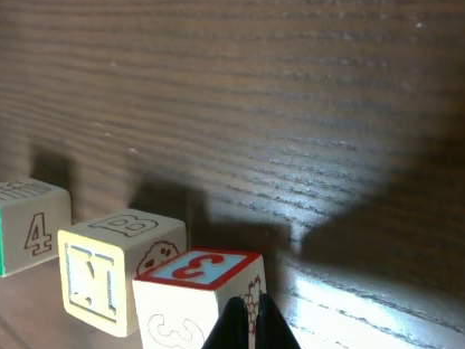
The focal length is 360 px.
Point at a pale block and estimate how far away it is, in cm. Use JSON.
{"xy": [120, 244], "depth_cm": 10.7}
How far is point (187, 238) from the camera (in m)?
0.132
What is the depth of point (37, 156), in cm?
16.4
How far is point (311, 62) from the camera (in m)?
0.100
